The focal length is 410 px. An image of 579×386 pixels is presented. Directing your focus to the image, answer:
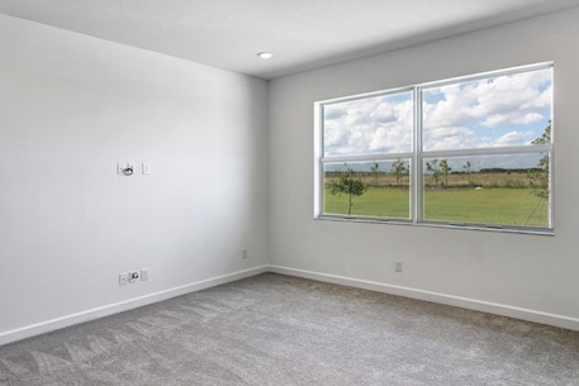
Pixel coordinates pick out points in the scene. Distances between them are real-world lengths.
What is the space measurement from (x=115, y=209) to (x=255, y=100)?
2.40 meters

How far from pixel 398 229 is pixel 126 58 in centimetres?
329

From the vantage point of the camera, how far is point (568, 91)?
3.42m

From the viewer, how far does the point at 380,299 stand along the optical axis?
14.2 feet

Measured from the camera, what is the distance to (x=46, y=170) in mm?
3560

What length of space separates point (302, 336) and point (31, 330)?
2245 millimetres

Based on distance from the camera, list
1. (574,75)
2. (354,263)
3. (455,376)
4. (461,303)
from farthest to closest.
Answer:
1. (354,263)
2. (461,303)
3. (574,75)
4. (455,376)

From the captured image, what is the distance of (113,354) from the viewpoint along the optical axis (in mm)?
2980

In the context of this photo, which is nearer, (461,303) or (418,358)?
(418,358)

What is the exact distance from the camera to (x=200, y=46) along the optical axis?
13.9 ft

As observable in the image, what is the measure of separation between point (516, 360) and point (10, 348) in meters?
3.74

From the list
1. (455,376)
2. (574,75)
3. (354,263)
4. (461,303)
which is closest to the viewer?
(455,376)

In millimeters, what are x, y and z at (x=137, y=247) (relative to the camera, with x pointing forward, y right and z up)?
(4203, -1547, -560)

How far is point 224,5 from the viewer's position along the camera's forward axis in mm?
3276

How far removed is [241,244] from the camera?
17.5 ft

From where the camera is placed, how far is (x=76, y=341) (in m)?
3.26

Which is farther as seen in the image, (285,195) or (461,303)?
(285,195)

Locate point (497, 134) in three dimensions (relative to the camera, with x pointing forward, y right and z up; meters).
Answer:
(3.92, 1.96, 0.55)

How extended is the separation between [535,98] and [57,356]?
4449 mm

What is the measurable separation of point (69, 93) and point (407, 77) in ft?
10.7

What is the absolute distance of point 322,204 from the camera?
532 cm

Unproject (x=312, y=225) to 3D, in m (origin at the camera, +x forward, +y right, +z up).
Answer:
(5.25, 0.29, -0.43)

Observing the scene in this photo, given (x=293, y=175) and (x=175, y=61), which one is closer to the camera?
(x=175, y=61)
